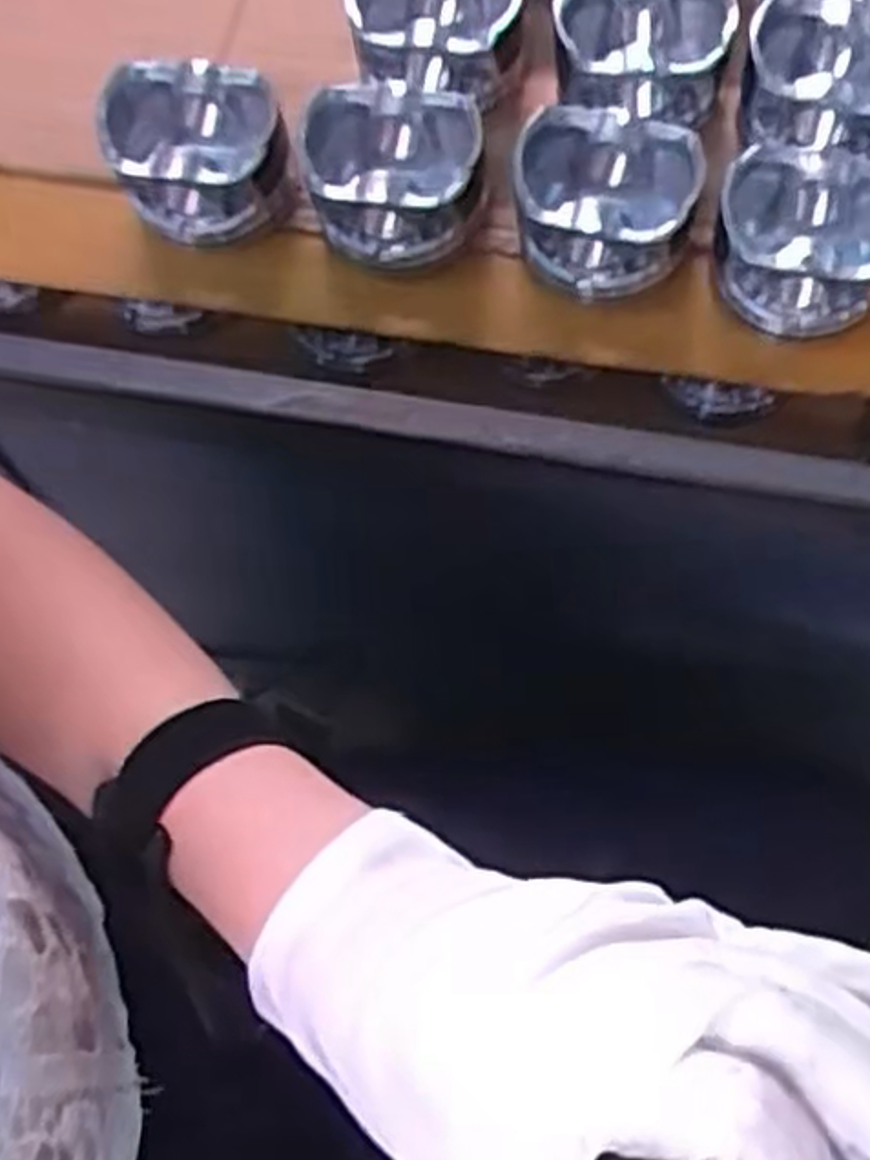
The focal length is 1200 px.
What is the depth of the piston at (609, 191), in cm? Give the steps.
Endpoints: (606, 108), (606, 300)
Real span ≈ 8.8 cm
Span in the image = 300 - 108 = 192 px
Distance = focal length * real span / span in the image = 1200 * 8.8 / 192 = 55.0 cm
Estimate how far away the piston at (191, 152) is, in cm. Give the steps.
Endpoints: (99, 146), (287, 146)
Real span ≈ 8.8 cm
Span in the image = 287 - 99 = 188 px
Distance = focal length * real span / span in the image = 1200 * 8.8 / 188 = 56.2 cm
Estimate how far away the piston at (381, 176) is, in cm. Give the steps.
Endpoints: (301, 176), (485, 176)
Real span ≈ 8.5 cm
Span in the image = 485 - 301 = 184 px
Distance = focal length * real span / span in the image = 1200 * 8.5 / 184 = 55.4 cm
